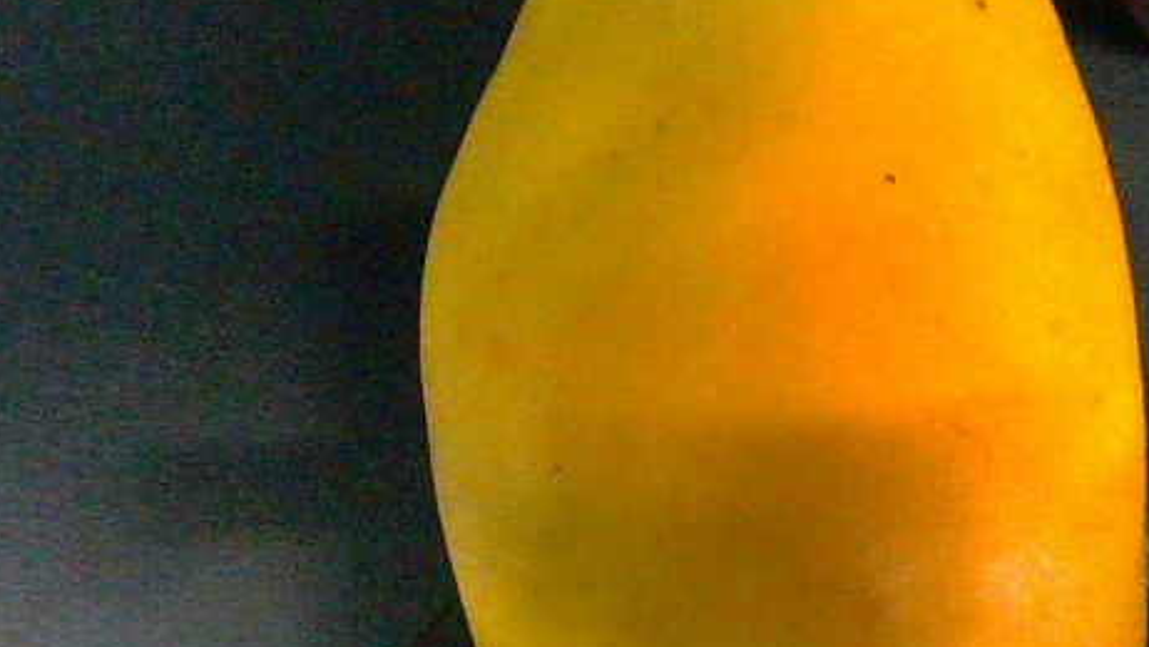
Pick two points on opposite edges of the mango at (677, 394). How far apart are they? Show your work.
True span ≈ 5.5 cm
Opposite edges: (427, 400), (1141, 384)
Span in pixels = √((1141 - 427)² + (400 - 384)²) = 714 px
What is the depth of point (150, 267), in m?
0.130
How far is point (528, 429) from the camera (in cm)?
7.1
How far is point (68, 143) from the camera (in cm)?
13.0
